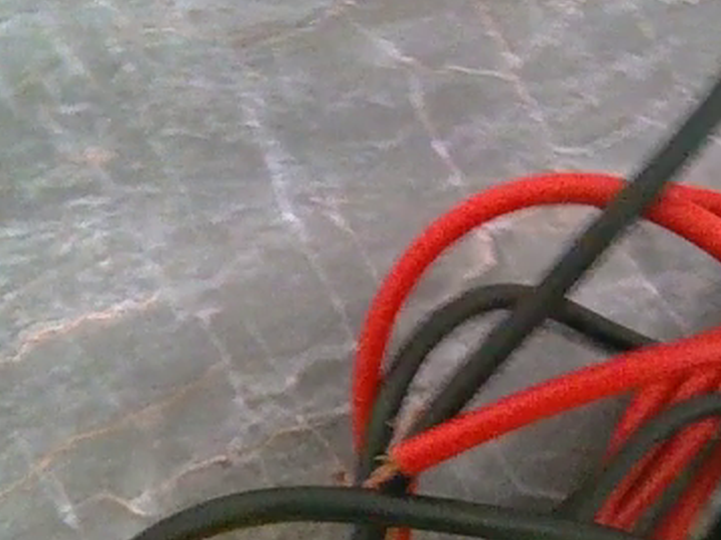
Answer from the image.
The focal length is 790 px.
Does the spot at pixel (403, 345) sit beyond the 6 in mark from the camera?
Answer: Nope.
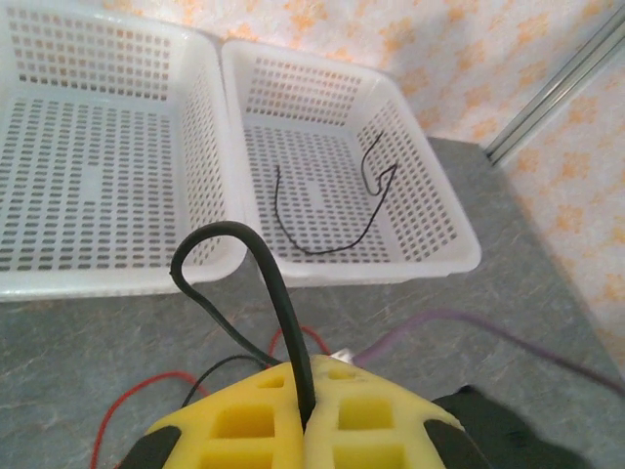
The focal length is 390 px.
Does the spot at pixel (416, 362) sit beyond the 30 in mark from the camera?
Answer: Nope.
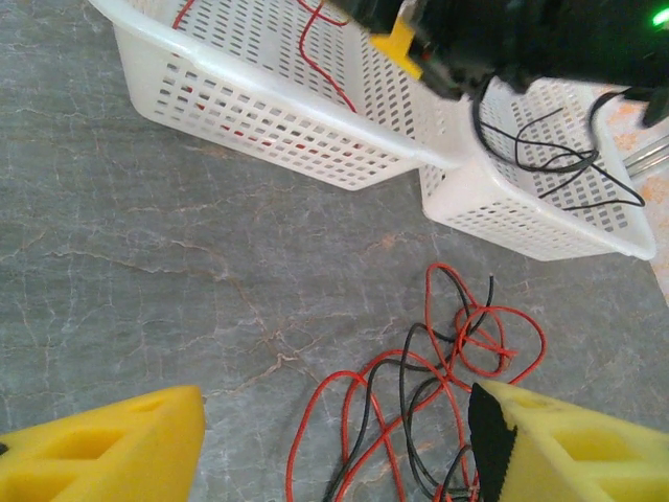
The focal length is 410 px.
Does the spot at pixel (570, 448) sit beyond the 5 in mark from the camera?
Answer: Nope.
